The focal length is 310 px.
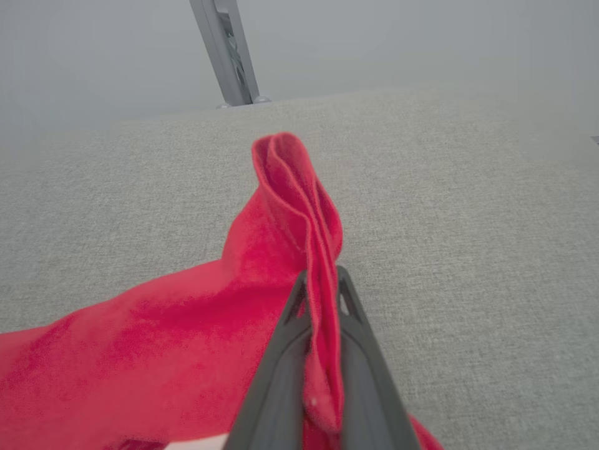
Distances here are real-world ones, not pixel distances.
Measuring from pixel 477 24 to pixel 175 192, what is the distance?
0.562 metres

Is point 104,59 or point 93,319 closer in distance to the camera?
point 93,319

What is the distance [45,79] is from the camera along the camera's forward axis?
59.8 centimetres

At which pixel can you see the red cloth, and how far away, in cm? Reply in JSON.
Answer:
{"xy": [169, 337], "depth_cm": 14.5}

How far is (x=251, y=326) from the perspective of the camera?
140 mm

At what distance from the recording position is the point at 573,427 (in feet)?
0.362

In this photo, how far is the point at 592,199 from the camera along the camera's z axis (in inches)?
7.44

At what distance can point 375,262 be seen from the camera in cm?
17.3

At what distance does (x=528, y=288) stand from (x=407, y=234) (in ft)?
0.229

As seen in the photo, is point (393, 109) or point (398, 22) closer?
point (393, 109)

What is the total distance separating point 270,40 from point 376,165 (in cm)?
43.0

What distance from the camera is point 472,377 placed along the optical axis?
12.8 cm

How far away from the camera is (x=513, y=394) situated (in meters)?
0.121

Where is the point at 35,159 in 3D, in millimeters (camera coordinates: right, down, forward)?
(-256, -64, 314)

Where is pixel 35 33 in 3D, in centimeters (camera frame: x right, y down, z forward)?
(-44.4, -32.1, 54.9)

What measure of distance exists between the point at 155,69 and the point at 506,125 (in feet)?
1.882

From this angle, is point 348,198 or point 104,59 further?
point 104,59

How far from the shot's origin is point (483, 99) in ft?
0.924
